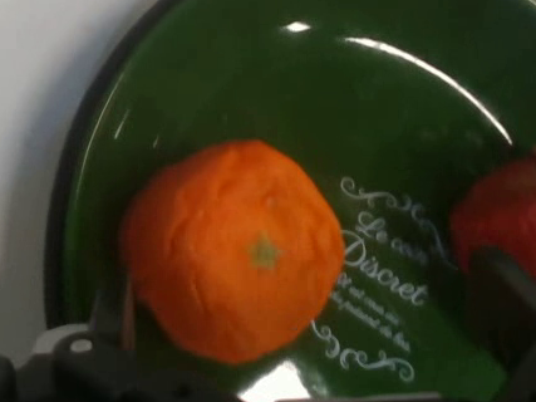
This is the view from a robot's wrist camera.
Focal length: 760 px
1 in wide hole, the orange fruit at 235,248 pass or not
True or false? false
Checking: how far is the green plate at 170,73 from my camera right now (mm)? 248
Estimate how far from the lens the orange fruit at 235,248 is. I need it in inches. 8.1
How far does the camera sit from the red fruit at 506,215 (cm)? 23.8
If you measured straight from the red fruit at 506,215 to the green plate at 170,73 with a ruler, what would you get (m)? 0.114
